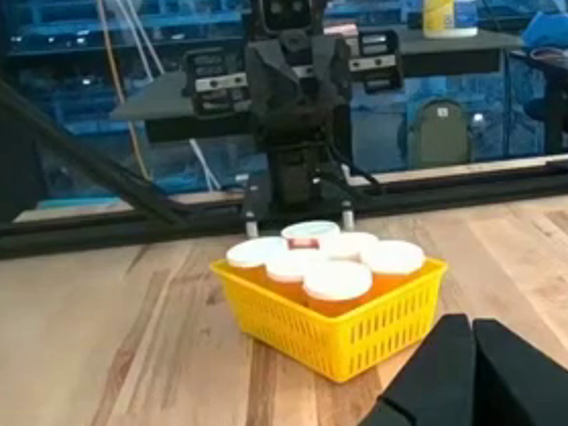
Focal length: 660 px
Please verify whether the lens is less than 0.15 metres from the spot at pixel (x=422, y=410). Yes
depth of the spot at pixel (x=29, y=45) 3650 millimetres
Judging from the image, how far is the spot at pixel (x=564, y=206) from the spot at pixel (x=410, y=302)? 353 millimetres
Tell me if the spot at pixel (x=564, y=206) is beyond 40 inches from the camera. No
